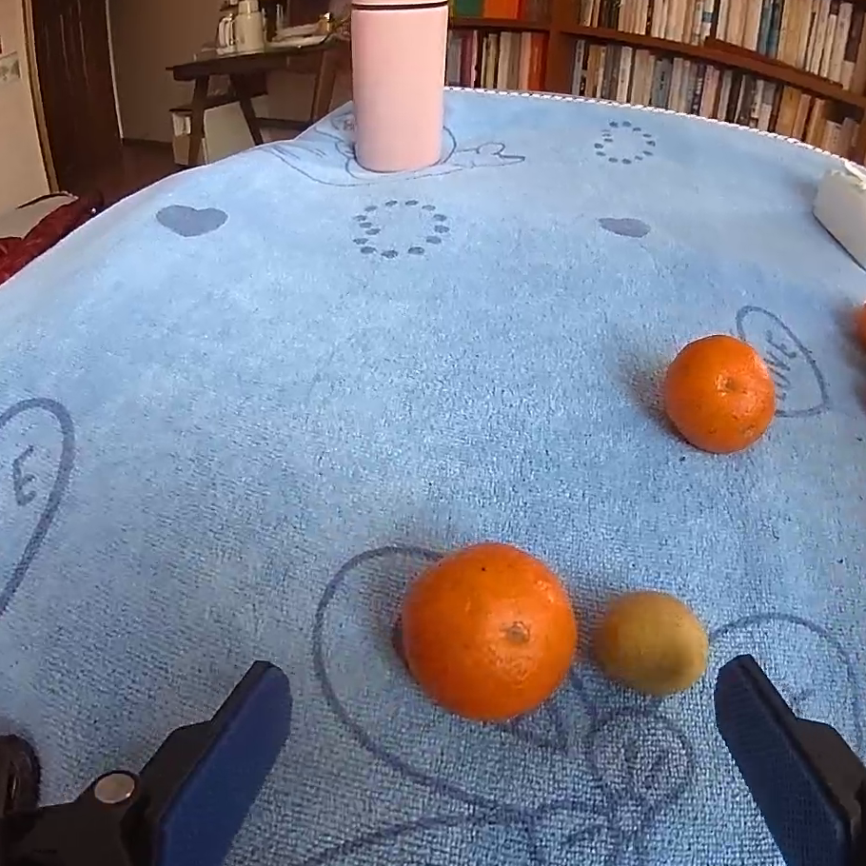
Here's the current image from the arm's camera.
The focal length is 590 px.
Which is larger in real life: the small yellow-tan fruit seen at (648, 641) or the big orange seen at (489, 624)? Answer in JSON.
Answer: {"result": "big orange"}
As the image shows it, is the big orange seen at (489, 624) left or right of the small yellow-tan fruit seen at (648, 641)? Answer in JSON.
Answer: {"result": "left"}
